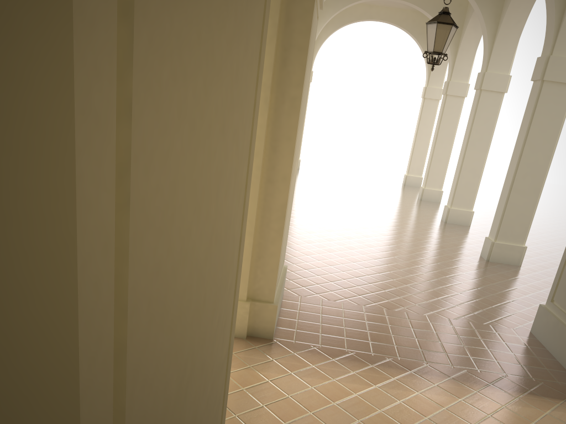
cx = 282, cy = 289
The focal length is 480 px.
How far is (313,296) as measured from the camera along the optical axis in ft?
22.8

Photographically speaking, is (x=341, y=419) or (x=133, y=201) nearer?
(x=133, y=201)

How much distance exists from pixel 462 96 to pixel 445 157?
200cm

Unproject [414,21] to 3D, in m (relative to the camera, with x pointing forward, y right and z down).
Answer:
(18.92, 5.15, -10.48)

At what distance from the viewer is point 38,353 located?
0.57 m

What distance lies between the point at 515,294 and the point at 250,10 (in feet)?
26.7

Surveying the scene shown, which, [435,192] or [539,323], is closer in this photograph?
[539,323]

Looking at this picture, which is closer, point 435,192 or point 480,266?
point 480,266

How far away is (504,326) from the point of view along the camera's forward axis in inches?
269

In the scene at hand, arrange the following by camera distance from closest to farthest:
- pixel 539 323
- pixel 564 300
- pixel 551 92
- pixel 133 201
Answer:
pixel 133 201 → pixel 564 300 → pixel 539 323 → pixel 551 92

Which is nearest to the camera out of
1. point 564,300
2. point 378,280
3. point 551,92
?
point 564,300

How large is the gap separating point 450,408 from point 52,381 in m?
4.58

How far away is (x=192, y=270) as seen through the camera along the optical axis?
109 cm

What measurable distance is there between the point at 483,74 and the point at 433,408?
1102cm

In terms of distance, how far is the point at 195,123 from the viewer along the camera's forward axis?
0.93m

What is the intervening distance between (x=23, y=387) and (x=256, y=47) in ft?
4.20

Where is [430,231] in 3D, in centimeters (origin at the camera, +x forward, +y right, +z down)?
(1237, 377, -147)

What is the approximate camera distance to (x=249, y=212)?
4961 millimetres

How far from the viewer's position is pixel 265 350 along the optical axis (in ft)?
17.2

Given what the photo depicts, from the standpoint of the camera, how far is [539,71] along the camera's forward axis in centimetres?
907

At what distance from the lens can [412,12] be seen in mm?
18823

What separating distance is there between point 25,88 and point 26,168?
0.08m

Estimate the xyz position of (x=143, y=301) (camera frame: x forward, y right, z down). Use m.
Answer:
(0.78, -0.22, 0.02)
